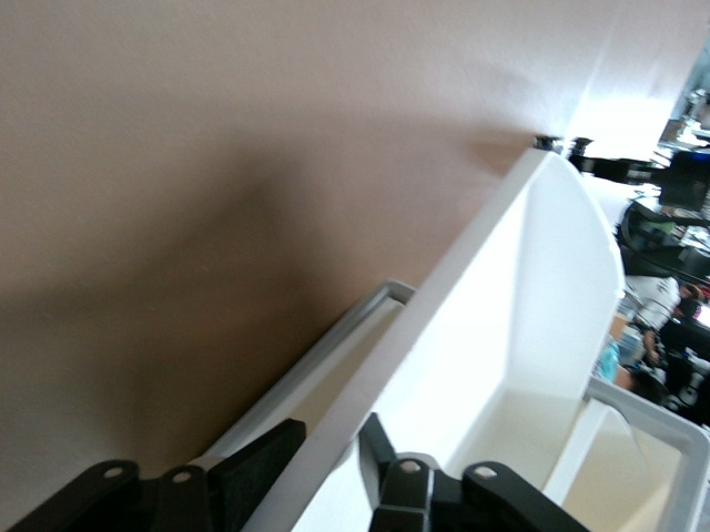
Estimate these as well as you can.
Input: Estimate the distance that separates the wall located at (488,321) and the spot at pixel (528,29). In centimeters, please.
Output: 34.3 cm.
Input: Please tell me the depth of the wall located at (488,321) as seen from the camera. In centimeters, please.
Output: 28.0 cm.
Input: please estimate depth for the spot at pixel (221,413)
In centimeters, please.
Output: 34.5 cm.
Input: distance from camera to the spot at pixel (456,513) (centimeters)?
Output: 10.3 cm.
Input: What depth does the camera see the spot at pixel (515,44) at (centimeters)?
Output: 43.9 cm.
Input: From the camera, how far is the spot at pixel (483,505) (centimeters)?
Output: 10.0 cm.
